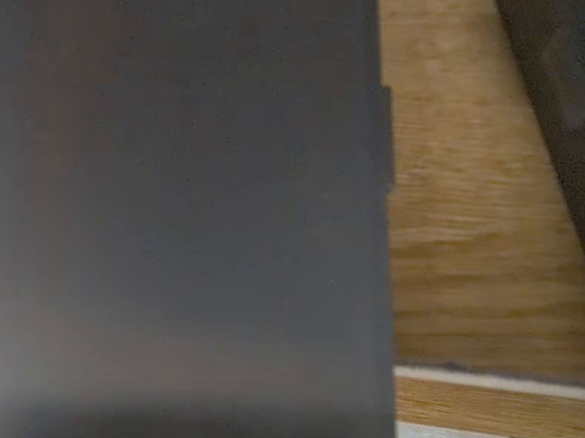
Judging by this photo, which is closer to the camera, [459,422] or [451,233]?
[451,233]

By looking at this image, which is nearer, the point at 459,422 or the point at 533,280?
the point at 533,280

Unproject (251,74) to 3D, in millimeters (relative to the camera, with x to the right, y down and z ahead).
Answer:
(-8, -23, 86)

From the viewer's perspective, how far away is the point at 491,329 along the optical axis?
119 millimetres

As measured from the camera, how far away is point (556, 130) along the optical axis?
0.126m

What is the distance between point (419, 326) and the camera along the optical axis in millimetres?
118

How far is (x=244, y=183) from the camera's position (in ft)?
0.269

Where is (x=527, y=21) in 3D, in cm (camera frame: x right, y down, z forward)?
(5.2, -4.3, 13.1)

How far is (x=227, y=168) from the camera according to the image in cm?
8.2

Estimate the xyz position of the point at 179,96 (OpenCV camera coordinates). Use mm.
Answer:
(-20, -20, 83)

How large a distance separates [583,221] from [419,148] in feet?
0.117

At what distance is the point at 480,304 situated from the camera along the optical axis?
0.398 ft

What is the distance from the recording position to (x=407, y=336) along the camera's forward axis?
116mm

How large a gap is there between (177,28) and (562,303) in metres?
0.097

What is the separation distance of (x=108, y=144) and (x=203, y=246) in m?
0.023

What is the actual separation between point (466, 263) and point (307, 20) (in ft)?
0.214

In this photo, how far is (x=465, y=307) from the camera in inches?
4.75

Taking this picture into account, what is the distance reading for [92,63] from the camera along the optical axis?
0.265 ft

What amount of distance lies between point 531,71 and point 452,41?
0.022 meters

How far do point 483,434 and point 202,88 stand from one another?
0.822ft
